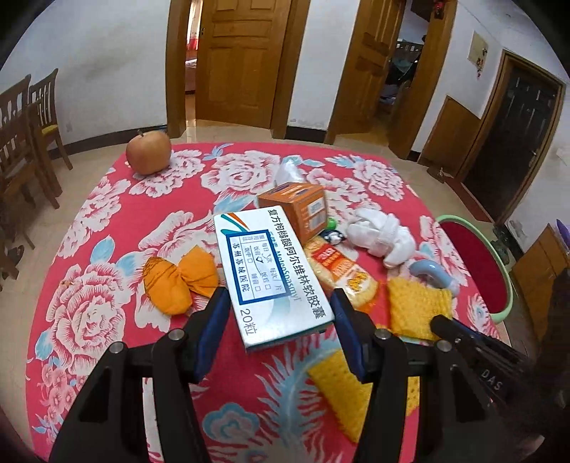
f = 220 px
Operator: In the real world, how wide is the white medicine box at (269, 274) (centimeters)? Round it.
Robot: Roughly 5 centimeters.
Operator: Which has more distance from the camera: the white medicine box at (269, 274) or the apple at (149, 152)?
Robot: The apple.
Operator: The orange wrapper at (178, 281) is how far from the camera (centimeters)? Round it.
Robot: Roughly 15 centimeters.
